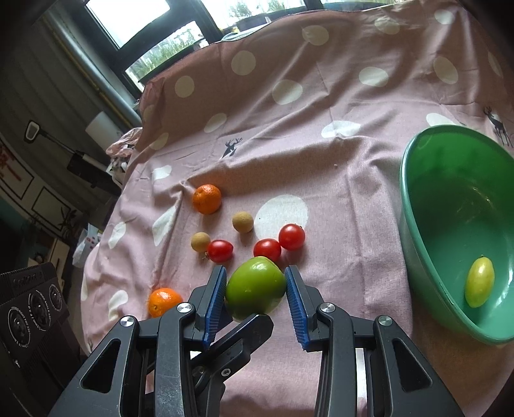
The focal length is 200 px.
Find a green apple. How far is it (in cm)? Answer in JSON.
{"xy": [255, 290], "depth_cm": 10.0}
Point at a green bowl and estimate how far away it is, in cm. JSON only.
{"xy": [417, 243], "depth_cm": 8.8}
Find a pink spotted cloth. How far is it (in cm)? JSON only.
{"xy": [321, 160], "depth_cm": 23.5}
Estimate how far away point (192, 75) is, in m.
0.43
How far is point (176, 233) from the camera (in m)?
0.28
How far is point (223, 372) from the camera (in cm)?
7.2
